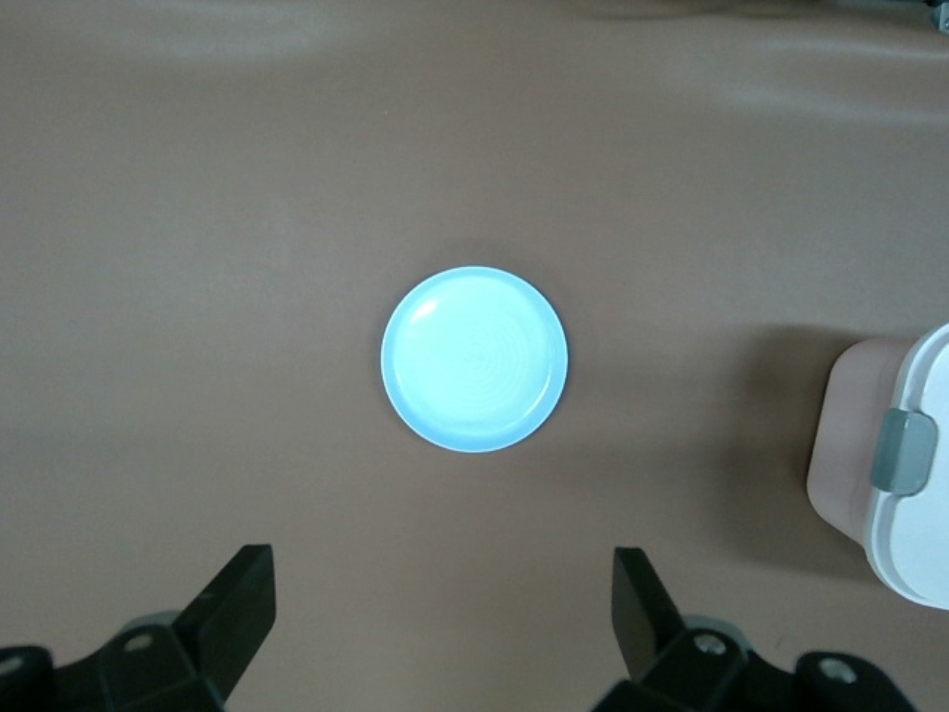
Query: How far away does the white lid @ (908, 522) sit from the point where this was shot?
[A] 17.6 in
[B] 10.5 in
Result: A
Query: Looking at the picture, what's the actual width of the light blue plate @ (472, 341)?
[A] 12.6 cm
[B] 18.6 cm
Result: B
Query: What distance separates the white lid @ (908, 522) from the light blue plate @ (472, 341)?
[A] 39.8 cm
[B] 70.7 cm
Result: A
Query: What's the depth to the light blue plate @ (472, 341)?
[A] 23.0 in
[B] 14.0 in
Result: A
